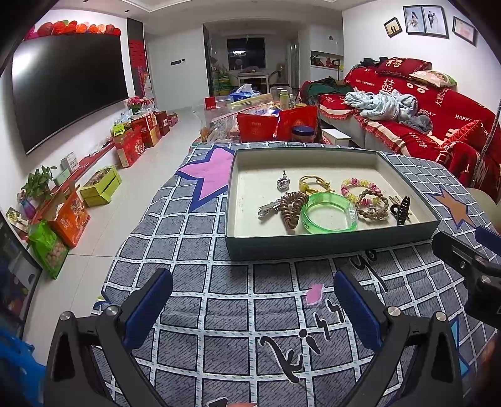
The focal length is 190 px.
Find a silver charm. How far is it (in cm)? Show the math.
Position in the image: (265, 209)
Edge pixels: (258, 214), (279, 205)
Size in the image = sqrt((279 - 258)^2 + (214 - 205)^2) = 23 px
Actual size ≈ 3.0 cm
Depth = focal length * actual size / size in the image = 190 * 3.0 / 23 = 24.8 cm
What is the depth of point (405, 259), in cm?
17.7
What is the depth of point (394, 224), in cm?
21.5
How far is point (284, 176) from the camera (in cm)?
29.6
